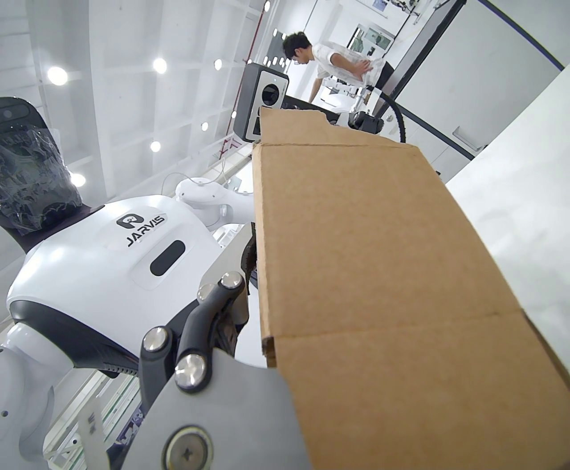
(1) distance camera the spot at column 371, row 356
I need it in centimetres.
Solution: 5.6 centimeters
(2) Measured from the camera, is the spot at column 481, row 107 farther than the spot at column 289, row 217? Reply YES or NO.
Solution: YES
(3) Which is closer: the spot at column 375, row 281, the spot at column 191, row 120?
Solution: the spot at column 375, row 281
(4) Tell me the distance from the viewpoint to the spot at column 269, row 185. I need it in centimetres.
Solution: 8.9 centimeters
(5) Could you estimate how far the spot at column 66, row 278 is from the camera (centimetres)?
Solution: 25.6 centimeters
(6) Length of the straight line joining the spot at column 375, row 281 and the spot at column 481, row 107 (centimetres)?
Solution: 97.2 centimeters
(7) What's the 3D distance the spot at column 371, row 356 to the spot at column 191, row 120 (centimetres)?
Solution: 613.3 centimeters
